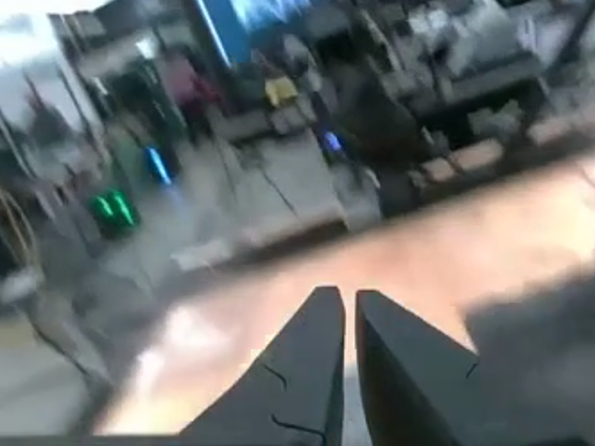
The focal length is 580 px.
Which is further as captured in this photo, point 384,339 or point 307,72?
point 307,72

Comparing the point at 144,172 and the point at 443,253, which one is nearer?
the point at 443,253

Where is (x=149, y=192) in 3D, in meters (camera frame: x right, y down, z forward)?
(-1.324, -0.276, 5.141)

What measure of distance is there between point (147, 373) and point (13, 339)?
153.92 inches

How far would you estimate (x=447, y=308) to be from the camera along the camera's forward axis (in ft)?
1.763

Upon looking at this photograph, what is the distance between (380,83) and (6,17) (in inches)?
190.99

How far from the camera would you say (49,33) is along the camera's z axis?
4698 millimetres

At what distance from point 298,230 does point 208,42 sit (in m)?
0.538

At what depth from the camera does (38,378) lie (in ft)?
10.578

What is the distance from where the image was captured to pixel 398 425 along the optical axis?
0.256 ft

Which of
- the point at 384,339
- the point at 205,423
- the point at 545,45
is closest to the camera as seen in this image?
the point at 205,423

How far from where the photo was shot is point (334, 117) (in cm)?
61.6

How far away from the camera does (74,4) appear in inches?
184.12

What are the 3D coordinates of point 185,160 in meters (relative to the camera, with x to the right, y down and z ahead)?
(-1.009, -0.566, 5.170)

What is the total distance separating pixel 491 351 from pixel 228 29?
102.3 cm

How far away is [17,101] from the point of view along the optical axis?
470.0cm

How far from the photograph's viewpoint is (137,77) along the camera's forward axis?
4952mm

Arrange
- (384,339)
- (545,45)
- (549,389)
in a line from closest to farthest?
(384,339)
(549,389)
(545,45)

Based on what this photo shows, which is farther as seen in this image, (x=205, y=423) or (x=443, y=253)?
(x=443, y=253)

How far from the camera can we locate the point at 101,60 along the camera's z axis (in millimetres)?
4851

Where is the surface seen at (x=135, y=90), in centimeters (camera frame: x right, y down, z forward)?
(-141.4, -115.5, 496.9)

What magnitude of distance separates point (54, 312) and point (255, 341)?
98.51 inches

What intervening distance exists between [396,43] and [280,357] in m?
0.572
